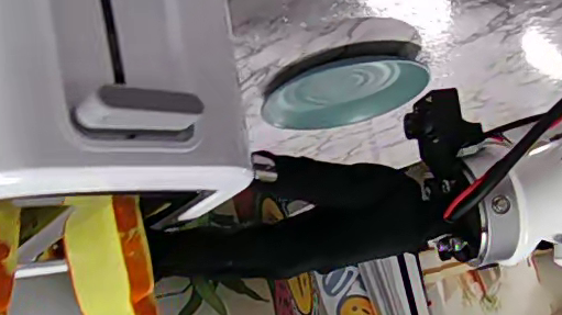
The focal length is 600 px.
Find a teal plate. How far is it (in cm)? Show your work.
Position in the image: (351, 90)
Opposite edges: (263, 116), (427, 68)
Size in pixels = √((427 - 263)² + (116 - 68)²) = 171 px
True size ≈ 17.7 cm
Depth = focal length · true size / size in pixels = 600 · 17.7 / 171 = 62.1 cm
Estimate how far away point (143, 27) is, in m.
0.246
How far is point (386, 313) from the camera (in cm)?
144.0
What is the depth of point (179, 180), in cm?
25.3
